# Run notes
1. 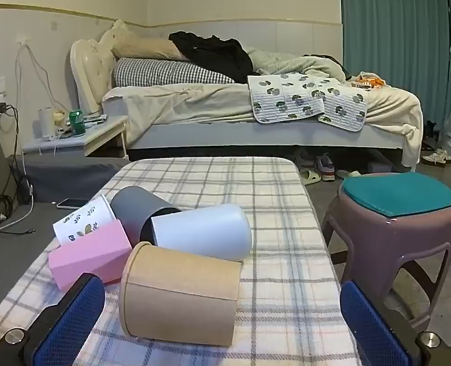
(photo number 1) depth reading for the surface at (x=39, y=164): 89.7 centimetres
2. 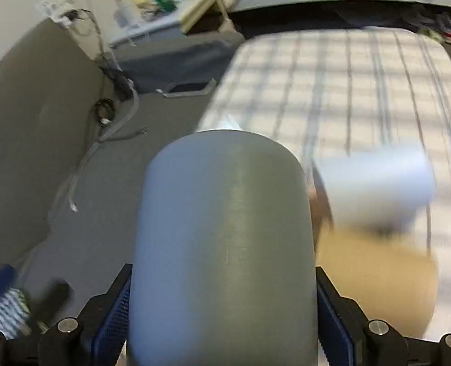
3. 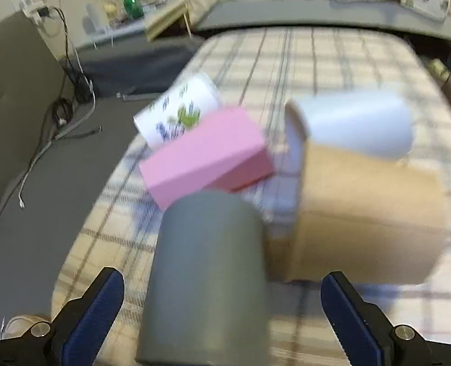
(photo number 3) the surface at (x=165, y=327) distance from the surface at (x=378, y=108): 20.5 centimetres
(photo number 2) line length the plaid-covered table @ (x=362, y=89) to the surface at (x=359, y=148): 11.2 centimetres
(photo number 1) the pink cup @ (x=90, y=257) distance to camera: 26.7 centimetres
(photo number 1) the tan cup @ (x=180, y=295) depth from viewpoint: 19.3 centimetres
